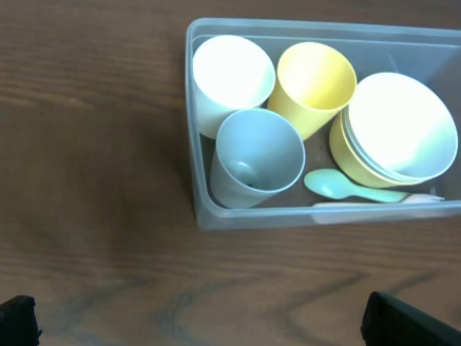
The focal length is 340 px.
The axial distance from the jaws to the mint-green plastic spoon at (x=328, y=183) is 26 centimeters.
To center on the container at (x=447, y=58), the arm must translate right.
In the wrist view, the vertical jog that puts the tool tip in line with the container at (x=447, y=58) is 4 centimeters up.
To reach the mint-green plastic spoon at (x=328, y=183), the hand has to go right.
Moving straight along its axis, the tool tip reaches the level of the container at (x=447, y=58) after 32 centimeters.
The approach-axis offset between the TCP and the yellow bowl at (x=353, y=167) is 25 centimeters.
